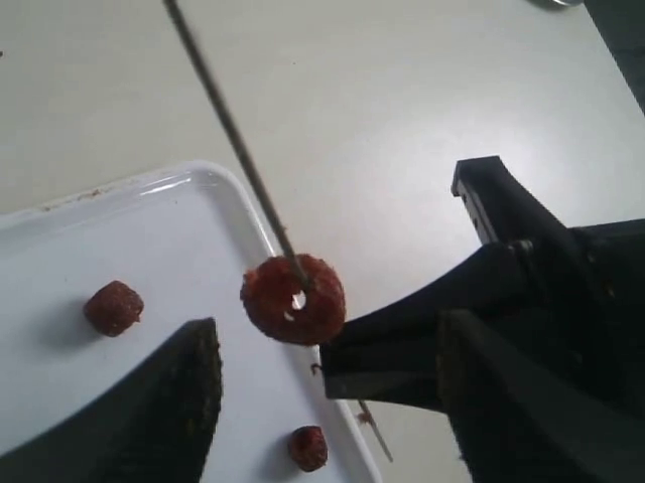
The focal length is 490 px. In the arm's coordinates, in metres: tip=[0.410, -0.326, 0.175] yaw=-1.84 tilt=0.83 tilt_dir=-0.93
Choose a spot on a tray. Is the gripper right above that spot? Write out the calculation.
Tray: pixel (177, 233)
Going straight down, the gripper lands at: (127, 354)
Gap right in the picture ~ 0.023 m
Gap up in the picture ~ 0.072 m
Picture right, in the arm's axes = (cos(yaw), sin(yaw)) = (cos(-1.84), sin(-1.84)) = (-0.266, -0.964)
Picture up, in the arm's axes = (-sin(yaw), cos(yaw)) = (0.964, -0.266)
Move = gap right * picture right + gap up * picture up = 0.023 * (-0.266, -0.964) + 0.072 * (0.964, -0.266) = (0.063, -0.041) m
Target = tip + move = (0.410, -0.326) + (0.063, -0.041) = (0.473, -0.367) m
Distance to move = sqrt(0.063**2 + (-0.041)**2) = 0.075 m
Lined up (within 0.02 m)? 0.075 >= 0.02, so no
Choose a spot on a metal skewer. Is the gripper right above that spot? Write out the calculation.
Metal skewer: pixel (198, 60)
Going straight down, the gripper lands at: (127, 354)
Gap right in the picture ~ 0.029 m
Gap up in the picture ~ 0.198 m
Picture right, in the arm's axes = (cos(yaw), sin(yaw)) = (cos(-1.84), sin(-1.84)) = (-0.266, -0.964)
Picture up, in the arm's axes = (-sin(yaw), cos(yaw)) = (0.964, -0.266)
Move = gap right * picture right + gap up * picture up = 0.029 * (-0.266, -0.964) + 0.198 * (0.964, -0.266) = (0.183, -0.081) m
Target = tip + move = (0.410, -0.326) + (0.183, -0.081) = (0.593, -0.407) m
Distance to move = sqrt(0.183**2 + (-0.081)**2) = 0.200 m
Lined up (within 0.02 m)? 0.200 >= 0.02, so no
